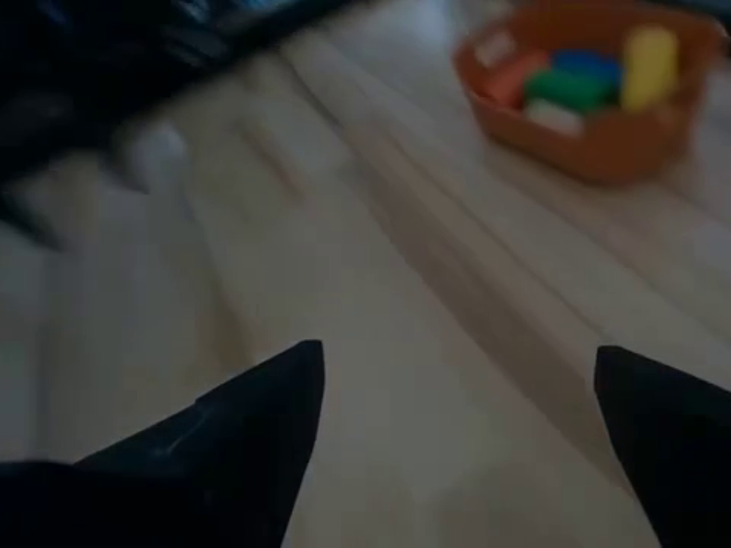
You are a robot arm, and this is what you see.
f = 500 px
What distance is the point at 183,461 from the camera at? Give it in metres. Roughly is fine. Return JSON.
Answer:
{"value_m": 0.06}
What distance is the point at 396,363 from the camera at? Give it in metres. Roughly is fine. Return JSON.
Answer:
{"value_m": 0.26}
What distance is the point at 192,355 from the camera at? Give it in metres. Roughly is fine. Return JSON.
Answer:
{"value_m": 0.32}
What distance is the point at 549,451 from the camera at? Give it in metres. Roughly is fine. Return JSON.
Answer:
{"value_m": 0.20}
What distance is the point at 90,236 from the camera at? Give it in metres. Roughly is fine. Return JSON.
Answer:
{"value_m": 0.47}
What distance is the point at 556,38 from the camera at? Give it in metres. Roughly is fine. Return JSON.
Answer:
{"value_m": 0.35}
